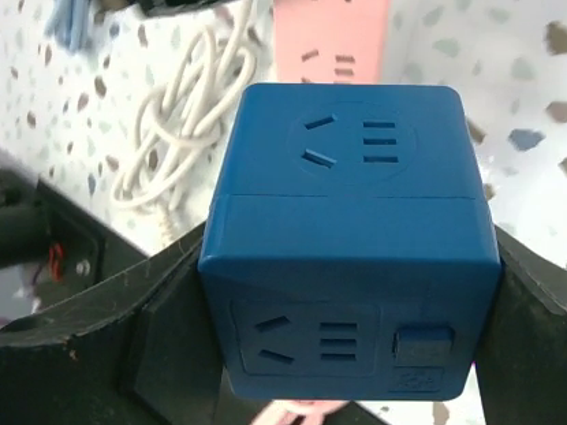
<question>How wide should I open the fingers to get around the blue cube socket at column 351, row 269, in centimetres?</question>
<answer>Around 6 centimetres across.</answer>
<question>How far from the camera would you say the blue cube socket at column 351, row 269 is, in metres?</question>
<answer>Roughly 0.10 metres from the viewpoint.</answer>
